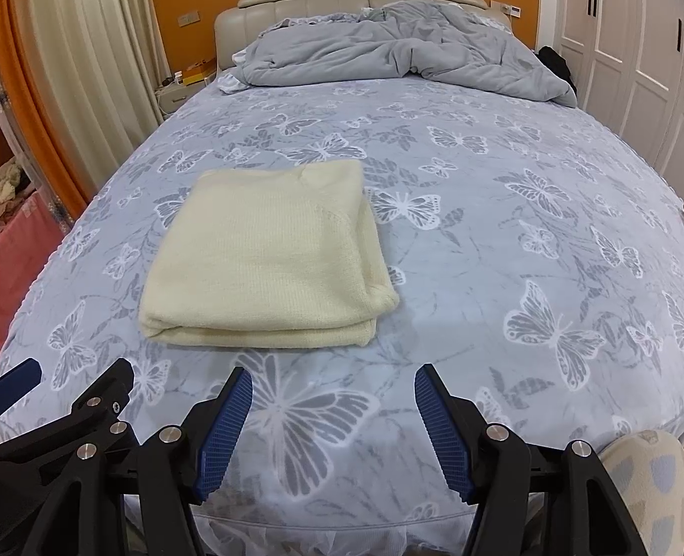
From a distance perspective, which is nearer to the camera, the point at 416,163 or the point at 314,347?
the point at 314,347

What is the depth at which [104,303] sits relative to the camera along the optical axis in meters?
0.33

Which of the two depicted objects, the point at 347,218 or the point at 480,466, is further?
the point at 347,218

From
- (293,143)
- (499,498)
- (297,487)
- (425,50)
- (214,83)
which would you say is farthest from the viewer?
(214,83)

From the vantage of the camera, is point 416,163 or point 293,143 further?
point 293,143

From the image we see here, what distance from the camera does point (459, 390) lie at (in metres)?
0.25

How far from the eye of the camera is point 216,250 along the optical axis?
0.909 ft

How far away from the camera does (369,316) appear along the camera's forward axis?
0.873 ft

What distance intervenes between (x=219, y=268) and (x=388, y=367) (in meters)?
0.18

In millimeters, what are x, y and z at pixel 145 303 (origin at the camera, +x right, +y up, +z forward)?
(-190, -23, 257)

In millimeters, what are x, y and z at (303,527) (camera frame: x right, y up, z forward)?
(-30, -198, 188)

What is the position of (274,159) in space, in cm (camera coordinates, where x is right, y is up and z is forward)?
(-12.4, 22.1, 53.8)

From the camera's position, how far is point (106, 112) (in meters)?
1.09

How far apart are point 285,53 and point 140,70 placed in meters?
1.16

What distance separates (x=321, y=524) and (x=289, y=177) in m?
0.37

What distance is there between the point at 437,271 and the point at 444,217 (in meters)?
0.10

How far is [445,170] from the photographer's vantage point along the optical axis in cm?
48.6

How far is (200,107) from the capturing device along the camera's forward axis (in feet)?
2.89

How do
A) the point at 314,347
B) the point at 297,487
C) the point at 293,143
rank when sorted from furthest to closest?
the point at 293,143, the point at 314,347, the point at 297,487

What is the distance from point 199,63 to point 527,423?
2296 millimetres

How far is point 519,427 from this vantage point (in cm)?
21.8

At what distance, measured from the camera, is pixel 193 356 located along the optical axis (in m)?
0.28

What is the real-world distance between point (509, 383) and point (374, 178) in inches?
14.03
